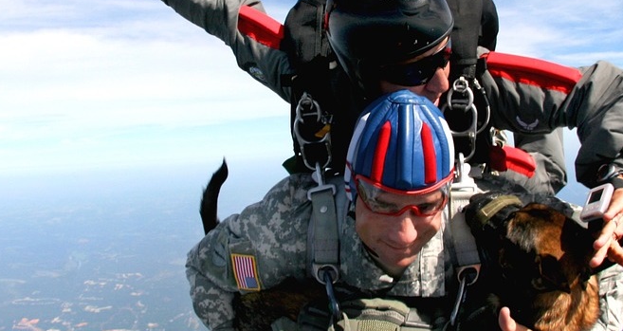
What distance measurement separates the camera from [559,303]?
184 centimetres

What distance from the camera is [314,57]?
7.49 ft

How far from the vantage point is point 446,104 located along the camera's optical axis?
7.15 ft

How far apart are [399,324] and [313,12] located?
1375mm

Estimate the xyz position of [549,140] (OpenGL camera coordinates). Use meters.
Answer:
(1.26, 0.13, -2.75)

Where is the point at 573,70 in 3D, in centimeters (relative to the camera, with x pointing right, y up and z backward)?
(110, 40, -216)

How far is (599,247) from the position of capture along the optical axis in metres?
1.66

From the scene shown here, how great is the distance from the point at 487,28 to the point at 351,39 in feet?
2.48

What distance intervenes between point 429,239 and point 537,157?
95cm

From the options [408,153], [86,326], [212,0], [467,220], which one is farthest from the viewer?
[86,326]

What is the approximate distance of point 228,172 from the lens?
2.69 m

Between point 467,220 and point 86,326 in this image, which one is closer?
point 467,220

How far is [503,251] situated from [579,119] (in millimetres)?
713

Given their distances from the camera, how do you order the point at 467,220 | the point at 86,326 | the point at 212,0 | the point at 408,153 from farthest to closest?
the point at 86,326 → the point at 212,0 → the point at 467,220 → the point at 408,153

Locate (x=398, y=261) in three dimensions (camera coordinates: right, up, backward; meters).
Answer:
(0.35, -0.38, -2.16)

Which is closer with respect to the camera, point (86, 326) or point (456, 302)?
point (456, 302)

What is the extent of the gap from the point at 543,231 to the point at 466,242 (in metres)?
0.43

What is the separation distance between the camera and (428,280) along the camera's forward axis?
224 cm

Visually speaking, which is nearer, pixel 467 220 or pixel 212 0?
pixel 467 220

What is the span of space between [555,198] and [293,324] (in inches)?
49.7

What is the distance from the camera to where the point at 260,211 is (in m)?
2.44

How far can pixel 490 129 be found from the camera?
90.6 inches

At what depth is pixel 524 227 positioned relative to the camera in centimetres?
178
